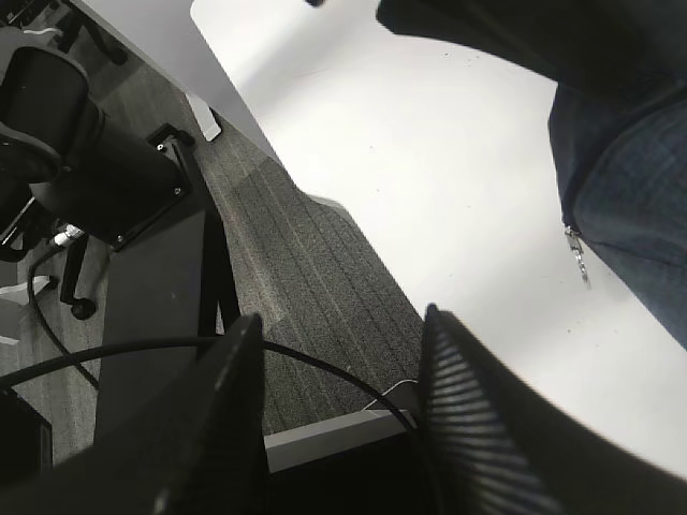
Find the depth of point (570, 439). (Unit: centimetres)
7.1 centimetres

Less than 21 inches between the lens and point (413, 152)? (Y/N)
Y

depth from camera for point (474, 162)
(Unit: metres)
0.382 metres

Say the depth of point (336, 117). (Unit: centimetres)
47.5 centimetres

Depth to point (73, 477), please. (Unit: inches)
2.4 inches

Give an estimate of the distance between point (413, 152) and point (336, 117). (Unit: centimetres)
9.6 centimetres

